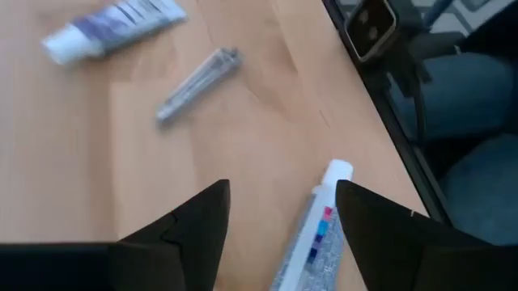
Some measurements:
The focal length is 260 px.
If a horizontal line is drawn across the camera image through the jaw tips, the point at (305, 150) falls above it.
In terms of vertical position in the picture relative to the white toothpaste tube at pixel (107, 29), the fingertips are further down.
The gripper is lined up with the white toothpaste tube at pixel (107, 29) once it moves 115 millimetres left and 71 millimetres up.
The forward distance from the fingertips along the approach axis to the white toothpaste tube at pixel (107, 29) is 96 millimetres.
